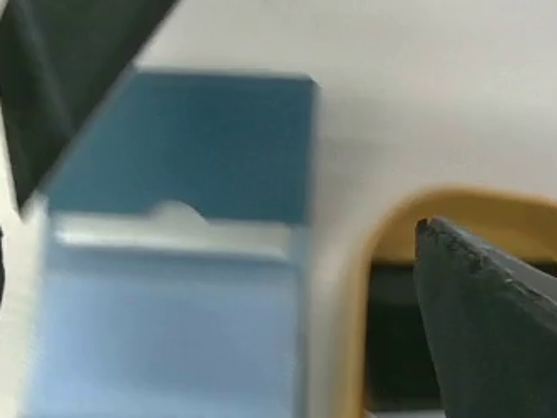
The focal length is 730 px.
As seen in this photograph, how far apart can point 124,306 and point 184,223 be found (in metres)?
0.040

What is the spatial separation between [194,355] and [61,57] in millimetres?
150

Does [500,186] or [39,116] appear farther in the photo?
[500,186]

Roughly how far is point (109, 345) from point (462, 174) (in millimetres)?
161

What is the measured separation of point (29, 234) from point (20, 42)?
14.4cm

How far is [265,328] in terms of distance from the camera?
0.270m

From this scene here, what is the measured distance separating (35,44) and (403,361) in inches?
7.13

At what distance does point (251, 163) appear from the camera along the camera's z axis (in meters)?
0.281

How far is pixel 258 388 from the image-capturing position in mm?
264

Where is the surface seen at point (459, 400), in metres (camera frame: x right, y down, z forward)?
(0.030, 0.032, 0.128)

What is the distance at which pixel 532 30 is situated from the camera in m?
0.335

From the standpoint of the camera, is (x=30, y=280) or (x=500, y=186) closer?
(x=30, y=280)

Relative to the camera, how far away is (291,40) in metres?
0.318

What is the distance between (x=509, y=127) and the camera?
1.053 ft

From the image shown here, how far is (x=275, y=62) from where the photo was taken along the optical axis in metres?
0.315

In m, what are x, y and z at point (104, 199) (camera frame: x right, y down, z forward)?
(-0.068, -0.004, 0.277)

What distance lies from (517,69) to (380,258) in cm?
11.1

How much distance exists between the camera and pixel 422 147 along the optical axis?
0.314 metres

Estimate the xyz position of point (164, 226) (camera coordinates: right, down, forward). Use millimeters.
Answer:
(-45, 7, 279)

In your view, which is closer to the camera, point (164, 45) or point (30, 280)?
point (30, 280)

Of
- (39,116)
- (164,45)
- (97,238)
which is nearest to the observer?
(39,116)

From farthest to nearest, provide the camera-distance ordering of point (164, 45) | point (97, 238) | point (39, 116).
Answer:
point (164, 45) > point (97, 238) > point (39, 116)

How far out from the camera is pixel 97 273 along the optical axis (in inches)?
10.52
